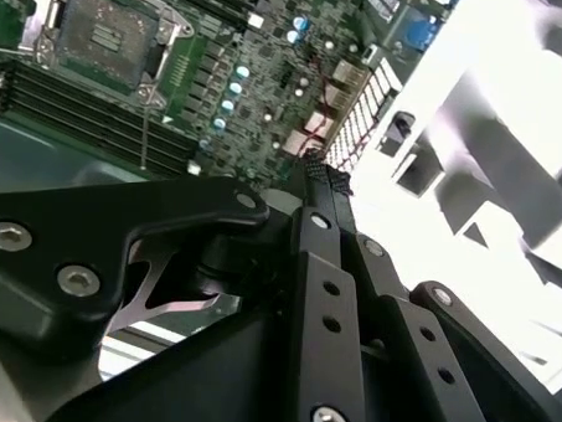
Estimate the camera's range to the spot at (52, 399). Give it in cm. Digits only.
6.6
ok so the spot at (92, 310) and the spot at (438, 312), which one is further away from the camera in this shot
spot at (438, 312)
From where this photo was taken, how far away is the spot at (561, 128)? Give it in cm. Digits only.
36.8
